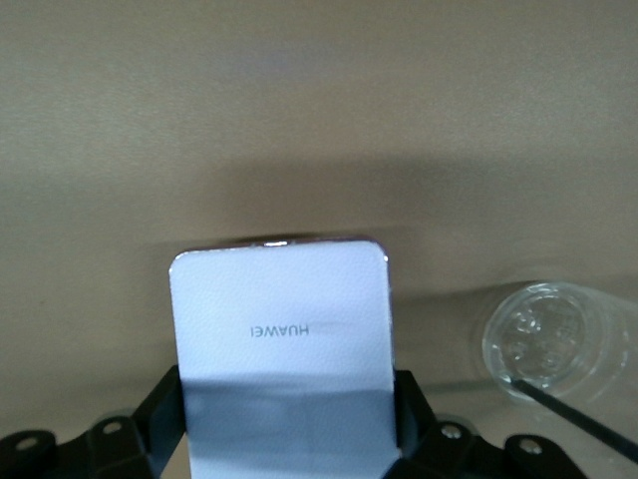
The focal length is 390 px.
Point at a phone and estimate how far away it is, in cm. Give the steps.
Location: (284, 321)
Edge pixels: (179, 367), (392, 356)
Span in pixels = sqrt((392 - 179)^2 + (367 - 356)^2) = 213 px
Actual span: about 7.5 cm
Depth = focal length * actual span / span in pixels = 390 * 7.5 / 213 = 13.7 cm
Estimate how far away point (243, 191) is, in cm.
16.1
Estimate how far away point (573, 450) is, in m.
0.204
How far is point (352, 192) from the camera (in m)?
0.165
